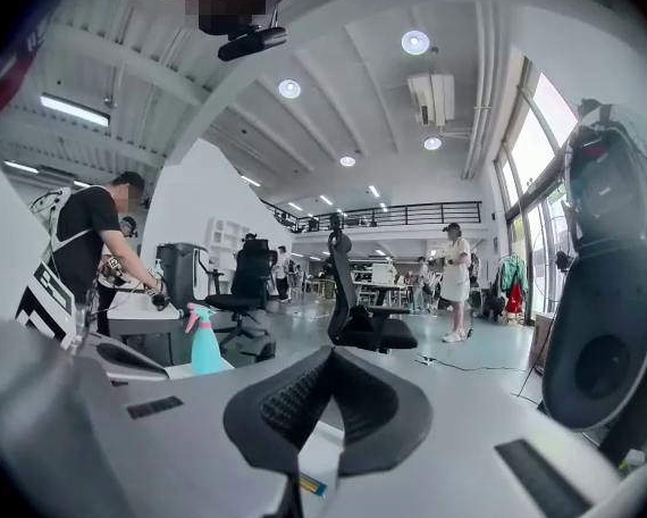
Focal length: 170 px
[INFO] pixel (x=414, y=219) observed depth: 18 feet
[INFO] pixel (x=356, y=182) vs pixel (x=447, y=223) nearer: Pixel (x=447, y=223)
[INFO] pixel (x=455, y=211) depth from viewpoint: 16 feet
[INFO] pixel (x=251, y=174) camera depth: 25 feet
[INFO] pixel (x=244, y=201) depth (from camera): 14 feet
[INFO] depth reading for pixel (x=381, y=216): 20 feet
